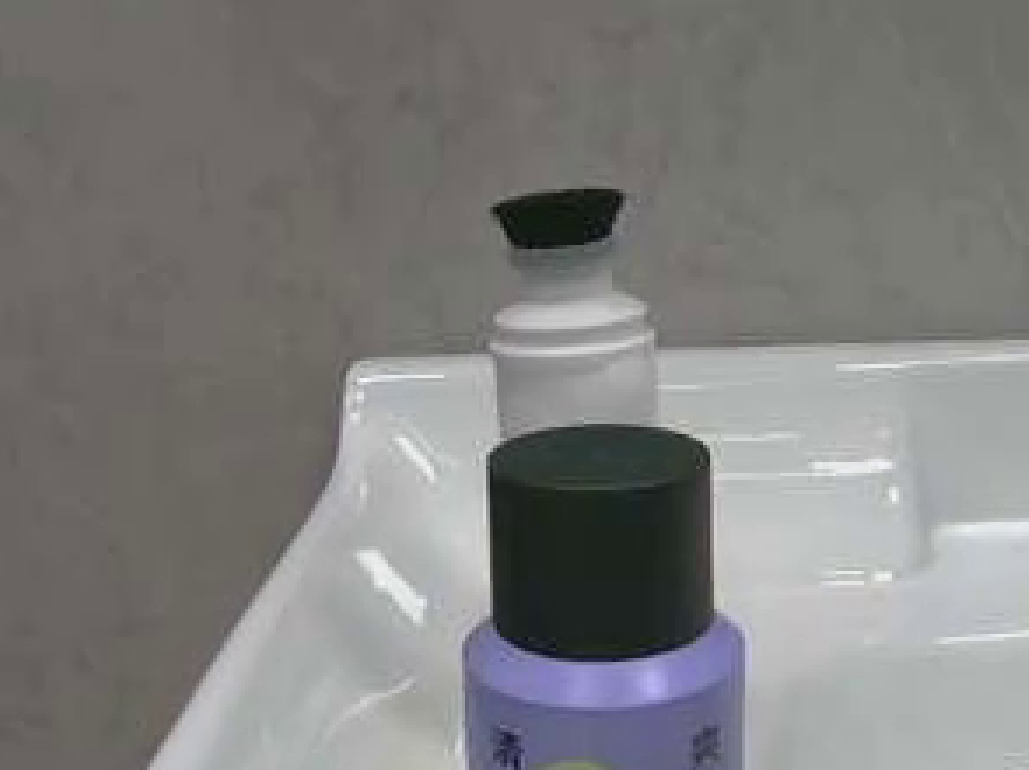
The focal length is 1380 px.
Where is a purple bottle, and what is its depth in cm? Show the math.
Pixel: (600, 663)
Edges: (467, 672), (743, 672)
Size in the image = 743 - 467 = 276 px
Actual size ≈ 4.2 cm
Depth = focal length * actual size / size in the image = 1380 * 4.2 / 276 = 21.0 cm
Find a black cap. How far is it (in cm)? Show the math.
Pixel: (600, 505)
Edges: (491, 542), (708, 542)
Size in the image = 708 - 491 = 217 px
Actual size ≈ 3.2 cm
Depth = focal length * actual size / size in the image = 1380 * 3.2 / 217 = 20.4 cm
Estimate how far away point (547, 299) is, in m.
0.32
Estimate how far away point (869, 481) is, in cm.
51.1
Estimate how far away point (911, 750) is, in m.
0.44
